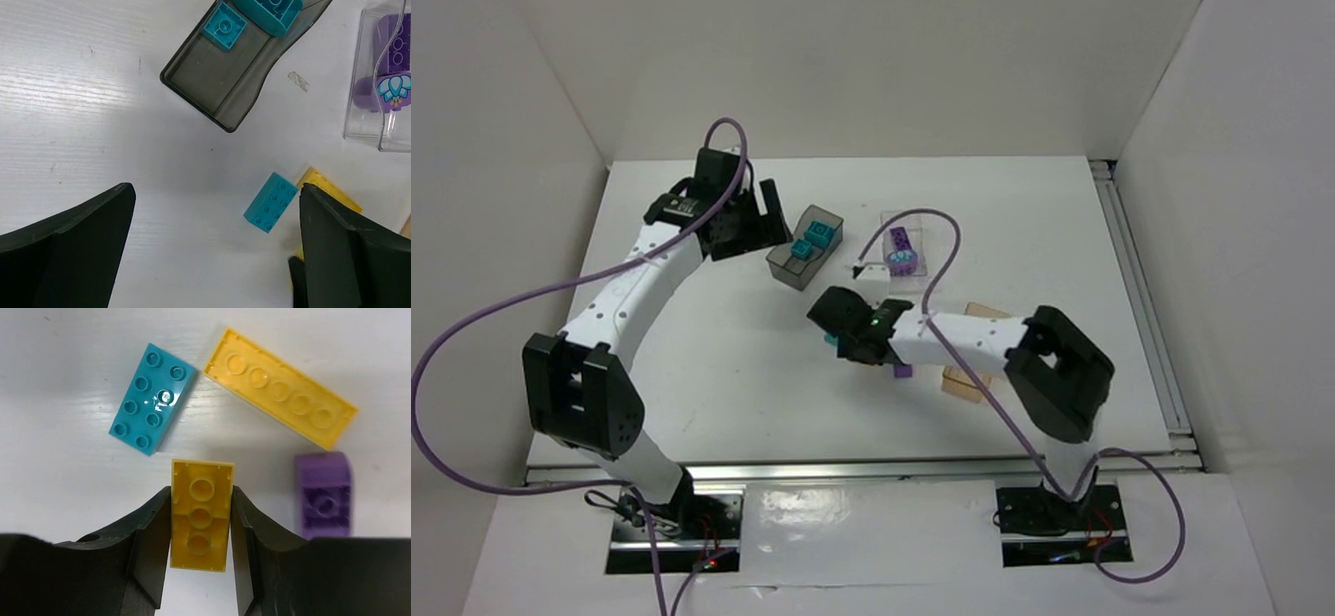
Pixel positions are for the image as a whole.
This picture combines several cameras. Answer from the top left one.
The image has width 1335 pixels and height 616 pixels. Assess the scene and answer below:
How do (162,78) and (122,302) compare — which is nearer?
(162,78)

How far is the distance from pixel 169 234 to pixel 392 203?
12.00 inches

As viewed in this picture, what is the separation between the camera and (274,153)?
1.145 feet

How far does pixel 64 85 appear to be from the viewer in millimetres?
291

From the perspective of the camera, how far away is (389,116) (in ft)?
1.224

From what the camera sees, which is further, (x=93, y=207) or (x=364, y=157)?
(x=364, y=157)

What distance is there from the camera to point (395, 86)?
0.327 metres

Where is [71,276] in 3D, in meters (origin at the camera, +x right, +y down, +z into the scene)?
(-0.041, 0.037, 0.093)

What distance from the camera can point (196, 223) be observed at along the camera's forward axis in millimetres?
346

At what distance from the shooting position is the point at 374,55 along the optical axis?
0.348m

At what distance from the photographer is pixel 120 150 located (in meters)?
0.313

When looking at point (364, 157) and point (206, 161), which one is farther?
point (364, 157)

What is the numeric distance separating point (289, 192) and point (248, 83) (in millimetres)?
130

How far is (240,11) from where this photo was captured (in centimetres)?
30.8

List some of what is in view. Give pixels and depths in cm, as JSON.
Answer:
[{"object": "purple brick", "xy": [399, 44], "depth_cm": 33.0}, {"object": "smoky dark grey tray", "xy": [205, 78], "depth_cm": 31.7}]

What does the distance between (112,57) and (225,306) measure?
31.7 cm

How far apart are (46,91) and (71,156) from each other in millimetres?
65

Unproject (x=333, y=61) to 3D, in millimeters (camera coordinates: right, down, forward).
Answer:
(149, -107, 343)
